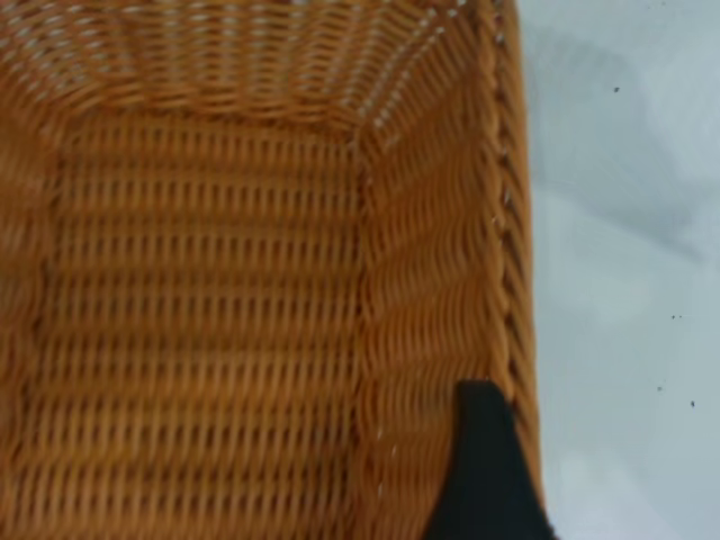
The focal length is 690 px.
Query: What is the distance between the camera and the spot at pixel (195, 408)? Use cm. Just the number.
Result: 25.6
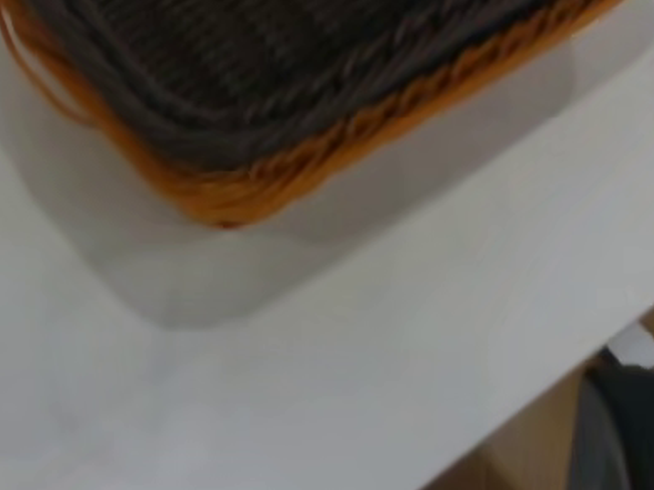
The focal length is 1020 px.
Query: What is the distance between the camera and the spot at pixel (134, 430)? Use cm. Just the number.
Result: 39.5
